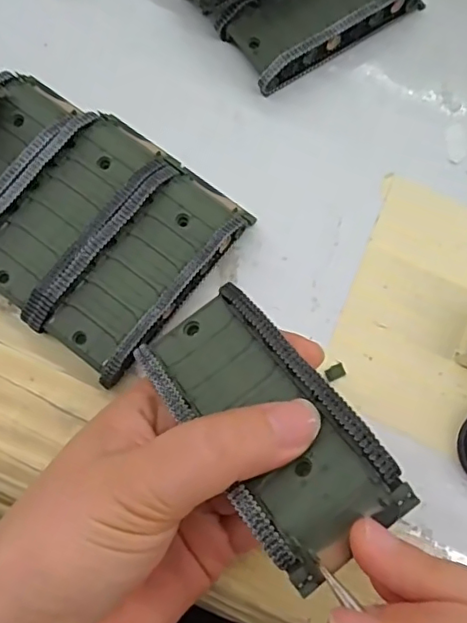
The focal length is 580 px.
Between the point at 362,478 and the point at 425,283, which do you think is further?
the point at 425,283

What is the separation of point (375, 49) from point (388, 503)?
0.226 meters

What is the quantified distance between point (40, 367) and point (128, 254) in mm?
59

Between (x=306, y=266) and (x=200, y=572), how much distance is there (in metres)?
0.134

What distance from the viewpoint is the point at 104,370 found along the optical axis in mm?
235

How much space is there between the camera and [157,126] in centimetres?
28.2

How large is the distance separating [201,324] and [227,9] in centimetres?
16.6

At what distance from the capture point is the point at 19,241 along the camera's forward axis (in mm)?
255

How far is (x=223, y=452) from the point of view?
157 millimetres

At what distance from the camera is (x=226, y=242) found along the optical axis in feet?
0.826

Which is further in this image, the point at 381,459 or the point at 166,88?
the point at 166,88

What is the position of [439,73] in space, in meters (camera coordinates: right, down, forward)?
(0.102, -0.117, 0.287)

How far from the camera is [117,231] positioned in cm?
24.6

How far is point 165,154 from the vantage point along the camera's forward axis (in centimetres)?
27.2

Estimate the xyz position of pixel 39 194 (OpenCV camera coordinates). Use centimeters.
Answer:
(-8.4, -5.1, 25.8)

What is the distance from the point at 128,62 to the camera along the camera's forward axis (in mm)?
293

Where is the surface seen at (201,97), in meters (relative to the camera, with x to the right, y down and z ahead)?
(-0.015, -0.105, 0.289)

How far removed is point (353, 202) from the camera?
0.879 feet

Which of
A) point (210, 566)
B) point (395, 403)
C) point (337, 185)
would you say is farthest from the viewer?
point (337, 185)

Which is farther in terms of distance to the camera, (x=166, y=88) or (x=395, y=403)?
(x=166, y=88)

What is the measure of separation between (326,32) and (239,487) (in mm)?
214

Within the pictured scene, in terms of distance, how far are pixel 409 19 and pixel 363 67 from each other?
0.040m

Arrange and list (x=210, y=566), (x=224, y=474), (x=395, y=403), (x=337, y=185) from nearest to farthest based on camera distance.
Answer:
1. (x=224, y=474)
2. (x=210, y=566)
3. (x=395, y=403)
4. (x=337, y=185)
